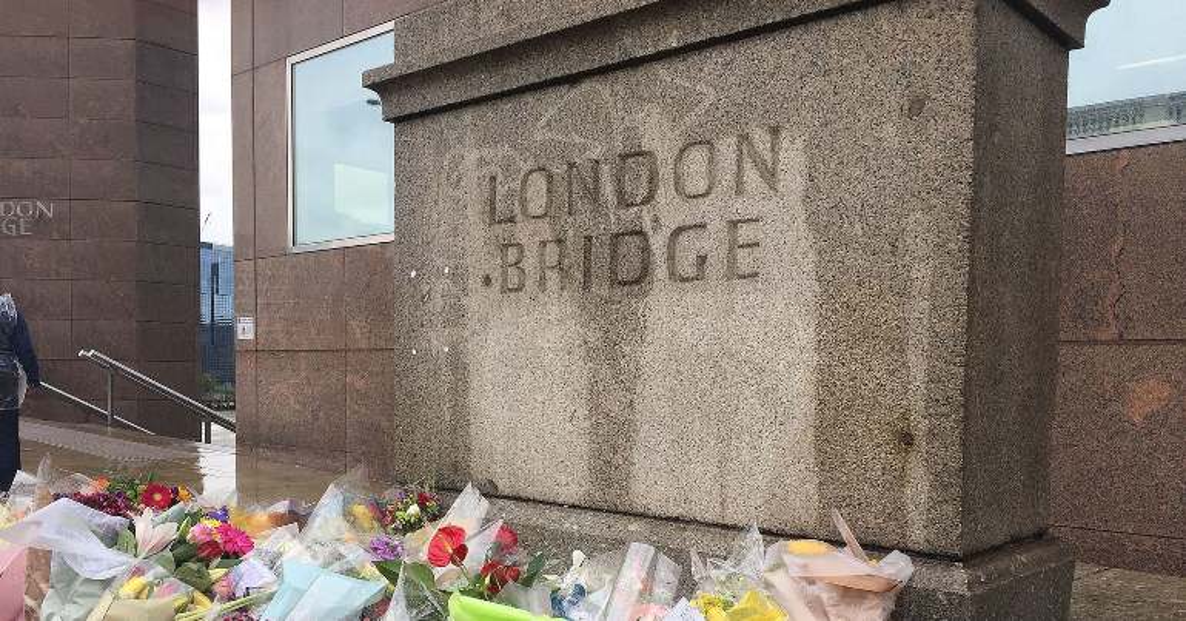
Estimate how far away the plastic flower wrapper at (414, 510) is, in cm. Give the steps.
Opposite edges: (381, 522), (438, 496)
Real size ≈ 23.0 cm
Size in pixels = √((438 − 381)² + (522 − 496)²) = 63 px
Focal length ≈ 990 px
Distance from the camera = focal length × real size / size in pixels = 990 × 23.0 / 63 = 361.4 cm
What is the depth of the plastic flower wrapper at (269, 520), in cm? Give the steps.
Opposite edges: (230, 520), (310, 510)
Real size ≈ 30.3 cm
Size in pixels = √((310 − 230)² + (520 − 510)²) = 81 px
Distance from the camera = focal length × real size / size in pixels = 990 × 30.3 / 81 = 370.3 cm
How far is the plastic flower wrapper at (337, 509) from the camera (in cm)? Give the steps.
Opposite edges: (302, 529), (382, 529)
Real size ≈ 27.3 cm
Size in pixels = 382 − 302 = 80 px
Distance from the camera = focal length × real size / size in pixels = 990 × 27.3 / 80 = 337.8 cm
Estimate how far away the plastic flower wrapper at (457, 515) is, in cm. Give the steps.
Opposite edges: (408, 555), (481, 492)
Real size ≈ 30.7 cm
Size in pixels = √((481 − 408)² + (555 − 492)²) = 96 px
Distance from the camera = focal length × real size / size in pixels = 990 × 30.7 / 96 = 316.6 cm
